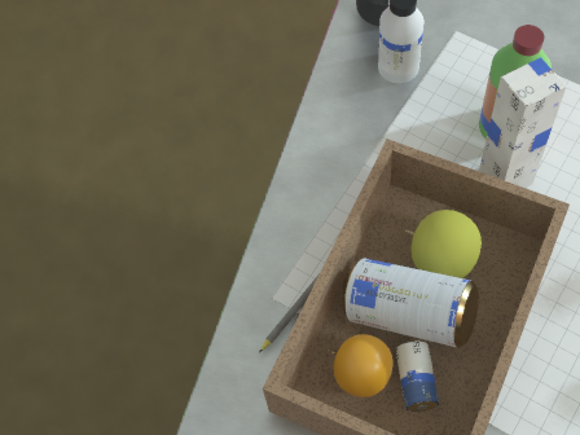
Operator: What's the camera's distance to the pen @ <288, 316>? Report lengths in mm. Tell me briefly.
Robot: About 940 mm.
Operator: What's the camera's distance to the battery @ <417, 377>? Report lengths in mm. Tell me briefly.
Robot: About 872 mm.
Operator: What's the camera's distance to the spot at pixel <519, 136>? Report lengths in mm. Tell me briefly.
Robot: About 881 mm.
